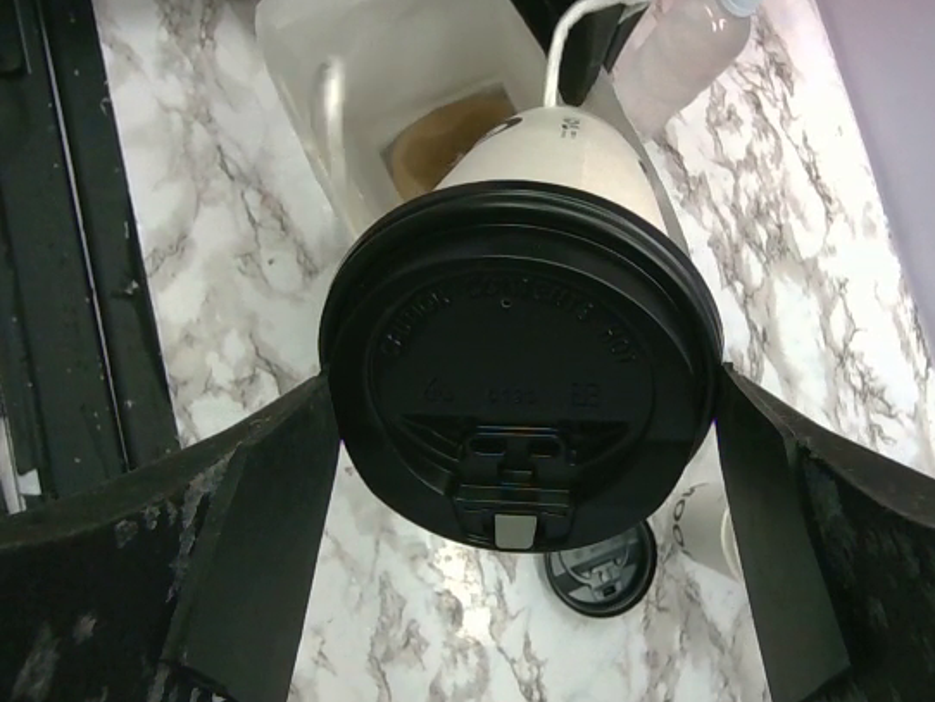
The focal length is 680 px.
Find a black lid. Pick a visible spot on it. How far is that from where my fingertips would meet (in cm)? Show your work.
Where the fingertips would meet: at (528, 393), depth ≈ 14.9 cm
Black lid: at (523, 338), depth ≈ 13.3 cm
Ahead = object depth − fingertip depth = 13.3 − 14.9 = -1.6 cm
Right of the fingertips ≈ 0.0 cm
Down from the fingertips ≈ -1.3 cm
Straight-line distance = √(ahead² + right² + down²) = √((-1.6)² + 0.0² + (-1.3)²) = 2.1 cm
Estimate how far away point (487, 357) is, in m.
0.14
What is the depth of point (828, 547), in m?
0.09
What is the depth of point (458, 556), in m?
0.52
